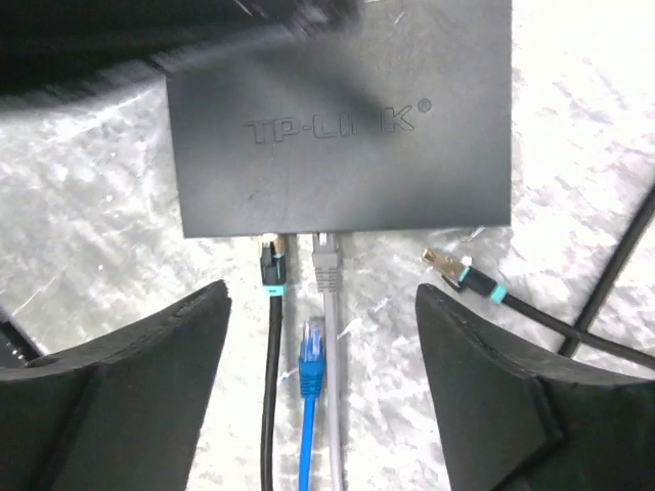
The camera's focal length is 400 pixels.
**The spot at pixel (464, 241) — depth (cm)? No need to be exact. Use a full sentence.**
Relative to the camera, the spot at pixel (464, 241) sits at a depth of 20 cm.

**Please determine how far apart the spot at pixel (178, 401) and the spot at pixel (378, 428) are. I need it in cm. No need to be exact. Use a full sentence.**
Measured point to point, the spot at pixel (178, 401) and the spot at pixel (378, 428) are 16 cm apart.

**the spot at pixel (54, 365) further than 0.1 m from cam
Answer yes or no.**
No.

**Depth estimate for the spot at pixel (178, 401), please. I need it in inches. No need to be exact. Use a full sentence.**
From the lens, the spot at pixel (178, 401) is about 4 in away.

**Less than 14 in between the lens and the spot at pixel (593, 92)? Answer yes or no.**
Yes.

